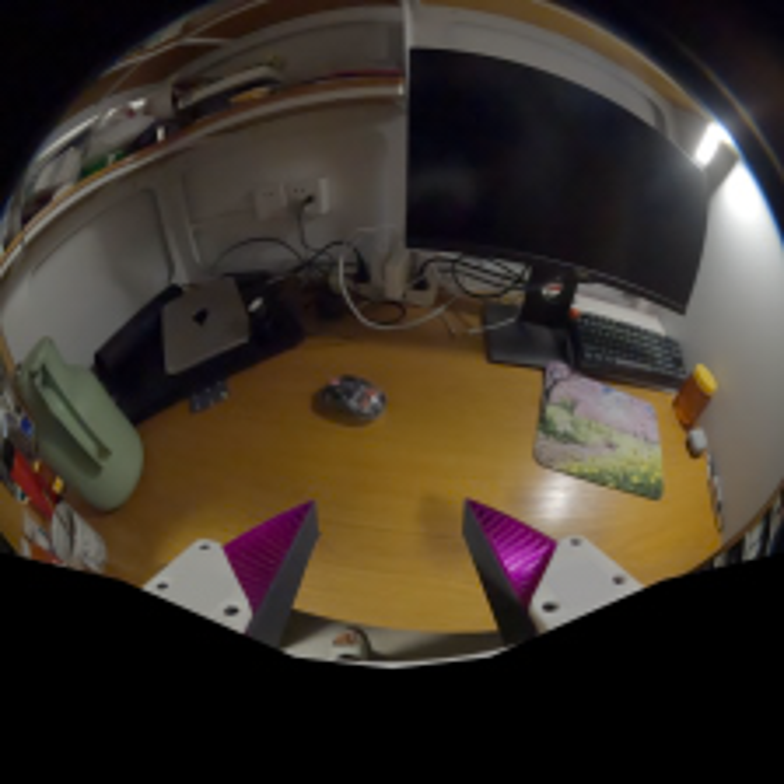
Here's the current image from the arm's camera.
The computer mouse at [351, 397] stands 3.3 cm high.
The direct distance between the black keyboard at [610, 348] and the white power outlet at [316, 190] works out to 67.4 cm.
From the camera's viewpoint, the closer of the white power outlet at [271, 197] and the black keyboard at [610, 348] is the black keyboard.
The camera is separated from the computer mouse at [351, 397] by 41.7 cm.
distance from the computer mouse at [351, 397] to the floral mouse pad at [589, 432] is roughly 37.1 cm
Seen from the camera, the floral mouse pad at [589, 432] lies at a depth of 40.8 cm.
